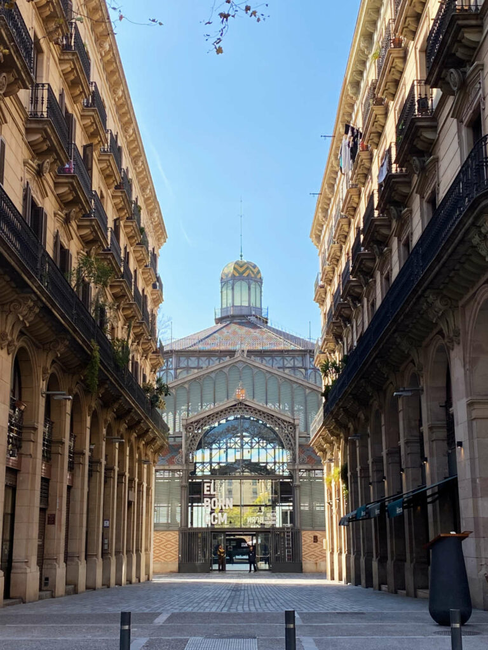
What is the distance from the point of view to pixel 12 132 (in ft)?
70.0

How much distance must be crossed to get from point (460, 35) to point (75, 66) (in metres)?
13.3

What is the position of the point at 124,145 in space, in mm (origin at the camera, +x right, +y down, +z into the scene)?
(-5741, -8650, 41219)

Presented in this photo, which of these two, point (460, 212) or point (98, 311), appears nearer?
point (460, 212)

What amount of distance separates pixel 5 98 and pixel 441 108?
10.9m

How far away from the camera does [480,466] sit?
1848 cm

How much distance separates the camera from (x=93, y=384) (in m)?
26.8

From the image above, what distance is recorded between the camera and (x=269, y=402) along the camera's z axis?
198 ft

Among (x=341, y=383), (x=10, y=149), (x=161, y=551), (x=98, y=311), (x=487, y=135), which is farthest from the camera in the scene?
(x=161, y=551)

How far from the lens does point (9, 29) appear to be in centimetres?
1736

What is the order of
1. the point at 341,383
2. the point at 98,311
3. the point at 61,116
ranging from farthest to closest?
the point at 341,383, the point at 98,311, the point at 61,116

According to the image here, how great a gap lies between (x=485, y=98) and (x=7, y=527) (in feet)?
49.7

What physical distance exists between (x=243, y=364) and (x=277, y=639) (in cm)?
4880

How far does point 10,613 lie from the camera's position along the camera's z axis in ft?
56.9

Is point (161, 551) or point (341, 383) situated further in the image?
point (161, 551)

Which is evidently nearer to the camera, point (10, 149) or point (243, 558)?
point (10, 149)

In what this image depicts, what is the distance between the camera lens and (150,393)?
143ft

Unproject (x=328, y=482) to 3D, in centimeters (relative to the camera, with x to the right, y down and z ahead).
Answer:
(475, 884, 4788)

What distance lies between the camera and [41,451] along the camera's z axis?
75.4 ft

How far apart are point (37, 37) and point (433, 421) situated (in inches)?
593

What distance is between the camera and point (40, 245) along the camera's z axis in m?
21.1

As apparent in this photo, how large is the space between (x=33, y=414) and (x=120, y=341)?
10833 millimetres

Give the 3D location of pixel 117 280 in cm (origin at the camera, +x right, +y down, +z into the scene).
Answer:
(-520, -182, 3528)
